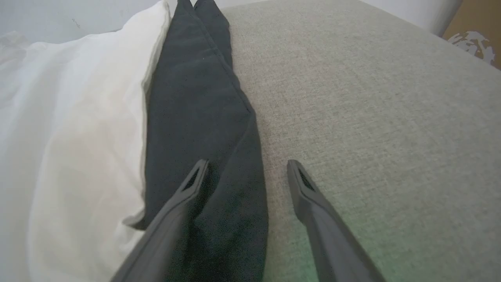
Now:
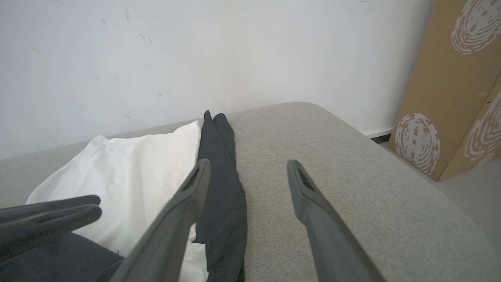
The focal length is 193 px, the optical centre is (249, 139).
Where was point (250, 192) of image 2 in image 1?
[265, 114]
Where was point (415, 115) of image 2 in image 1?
[469, 34]
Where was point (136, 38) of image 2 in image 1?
out of view
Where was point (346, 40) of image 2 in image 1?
out of view
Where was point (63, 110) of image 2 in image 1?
out of view
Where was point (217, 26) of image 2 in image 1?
out of view
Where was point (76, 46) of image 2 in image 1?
out of view
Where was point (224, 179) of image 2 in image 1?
[210, 88]
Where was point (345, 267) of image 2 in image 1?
on the gripper
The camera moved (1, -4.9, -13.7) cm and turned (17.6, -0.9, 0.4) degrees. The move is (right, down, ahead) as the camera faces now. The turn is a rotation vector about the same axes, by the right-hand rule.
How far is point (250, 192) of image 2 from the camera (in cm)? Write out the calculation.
Same point in image 1: (265, 114)
Lens distortion: small
Without the rotation = (265, 114) rotated by (-17.6, 0.9, -0.4) degrees = (268, 174)
Shift in x = 268 − 250 = 18 px
Pixels from centre = 268 − 249 = 19 px
Depth = (focal length × move right − pixels from centre × move ahead) / shift = (193 × 1 − 19 × (-13.7)) / 18 = (193 − (-260.3)) / 18 = 453.3 / 18 = 25.2 cm
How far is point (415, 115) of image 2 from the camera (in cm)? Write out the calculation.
Same point in image 1: (469, 34)
Lens distortion: too large to triangulate
Depth by eye ≈ 69.5 cm
